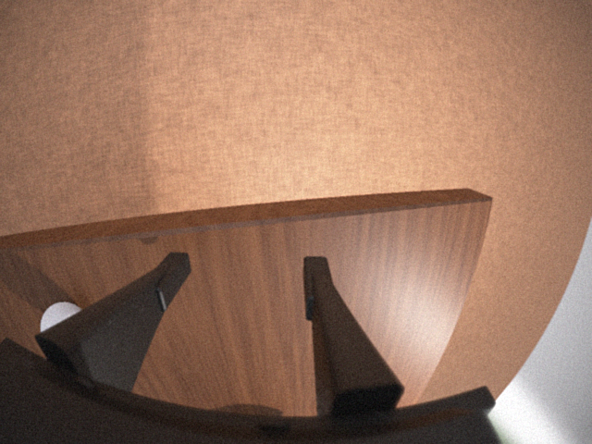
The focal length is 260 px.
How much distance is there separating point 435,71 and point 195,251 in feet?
3.56

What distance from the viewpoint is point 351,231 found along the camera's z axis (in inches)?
5.17

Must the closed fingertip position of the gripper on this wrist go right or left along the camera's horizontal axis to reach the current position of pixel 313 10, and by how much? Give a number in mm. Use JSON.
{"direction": "right", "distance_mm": 75}

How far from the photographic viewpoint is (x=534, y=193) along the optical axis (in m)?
1.23

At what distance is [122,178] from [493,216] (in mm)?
1694

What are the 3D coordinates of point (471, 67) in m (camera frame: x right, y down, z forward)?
(0.765, -0.673, 0.830)

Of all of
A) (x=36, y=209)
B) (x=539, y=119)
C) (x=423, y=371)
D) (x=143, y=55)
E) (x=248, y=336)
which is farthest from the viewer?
(x=539, y=119)

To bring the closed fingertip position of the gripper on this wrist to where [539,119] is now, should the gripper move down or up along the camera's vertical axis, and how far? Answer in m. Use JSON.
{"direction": "up", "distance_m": 0.652}

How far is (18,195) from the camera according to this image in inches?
22.73

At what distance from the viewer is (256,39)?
647 millimetres

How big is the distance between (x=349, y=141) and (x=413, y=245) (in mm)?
747

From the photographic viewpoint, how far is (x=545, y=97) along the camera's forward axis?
1002 millimetres

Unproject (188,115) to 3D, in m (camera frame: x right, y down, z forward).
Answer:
(-0.316, -0.313, 0.683)

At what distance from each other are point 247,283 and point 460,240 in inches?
5.57

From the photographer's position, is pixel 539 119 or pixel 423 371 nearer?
pixel 423 371

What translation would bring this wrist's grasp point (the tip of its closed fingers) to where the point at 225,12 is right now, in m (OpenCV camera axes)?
(-0.190, -0.644, 0.484)

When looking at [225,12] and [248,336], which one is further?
[225,12]

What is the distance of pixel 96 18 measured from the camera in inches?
18.71

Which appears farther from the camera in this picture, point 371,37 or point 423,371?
point 371,37

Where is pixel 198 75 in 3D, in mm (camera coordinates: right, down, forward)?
(-284, -427, 648)

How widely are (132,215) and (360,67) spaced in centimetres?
88.5

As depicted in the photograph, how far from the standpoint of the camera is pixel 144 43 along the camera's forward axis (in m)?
0.56

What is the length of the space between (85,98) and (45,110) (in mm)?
177

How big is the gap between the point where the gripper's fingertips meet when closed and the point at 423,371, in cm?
22.5

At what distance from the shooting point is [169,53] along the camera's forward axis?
1.965 feet

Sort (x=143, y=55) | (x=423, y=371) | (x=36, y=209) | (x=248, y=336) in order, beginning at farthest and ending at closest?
1. (x=36, y=209)
2. (x=143, y=55)
3. (x=423, y=371)
4. (x=248, y=336)

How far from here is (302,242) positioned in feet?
0.41
